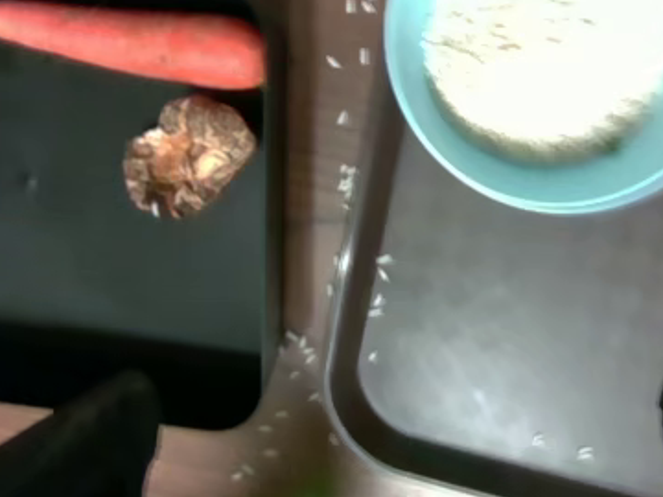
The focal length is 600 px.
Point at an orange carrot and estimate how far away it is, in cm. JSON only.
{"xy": [188, 48], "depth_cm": 23.5}
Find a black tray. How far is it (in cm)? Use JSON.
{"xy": [8, 288], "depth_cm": 29.7}
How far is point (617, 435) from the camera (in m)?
0.27
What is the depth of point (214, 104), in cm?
24.5
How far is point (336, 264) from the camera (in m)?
0.27
